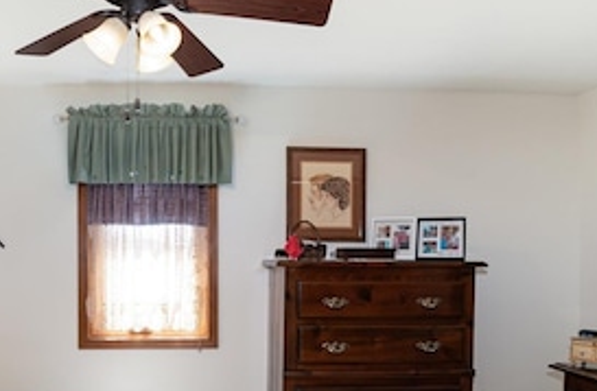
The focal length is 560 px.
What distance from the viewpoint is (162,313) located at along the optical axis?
127 inches

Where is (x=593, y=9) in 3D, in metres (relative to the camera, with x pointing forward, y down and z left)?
(2.62, -0.72, -1.16)

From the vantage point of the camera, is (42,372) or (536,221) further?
(536,221)

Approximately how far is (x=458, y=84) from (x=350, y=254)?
127 centimetres

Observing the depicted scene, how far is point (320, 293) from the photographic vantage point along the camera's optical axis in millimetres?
2843

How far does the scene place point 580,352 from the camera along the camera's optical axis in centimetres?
283

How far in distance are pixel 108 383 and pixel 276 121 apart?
6.20 feet

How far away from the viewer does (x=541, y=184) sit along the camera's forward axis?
3.81 meters

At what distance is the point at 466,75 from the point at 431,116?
36 cm

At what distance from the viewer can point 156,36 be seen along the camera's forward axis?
1726 millimetres

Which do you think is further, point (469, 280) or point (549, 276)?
point (549, 276)

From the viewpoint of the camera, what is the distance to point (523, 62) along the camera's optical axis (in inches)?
128

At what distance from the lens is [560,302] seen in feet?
12.3

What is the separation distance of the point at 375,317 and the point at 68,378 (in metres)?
1.82

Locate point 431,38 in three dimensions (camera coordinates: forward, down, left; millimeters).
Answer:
(2846, -698, -582)

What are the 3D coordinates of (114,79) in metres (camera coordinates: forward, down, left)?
(3.17, -0.65, 1.07)

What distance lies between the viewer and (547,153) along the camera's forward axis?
3849 mm

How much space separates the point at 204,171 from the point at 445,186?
59.1 inches

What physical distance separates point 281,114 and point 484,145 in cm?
129

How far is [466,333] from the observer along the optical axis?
9.78 feet
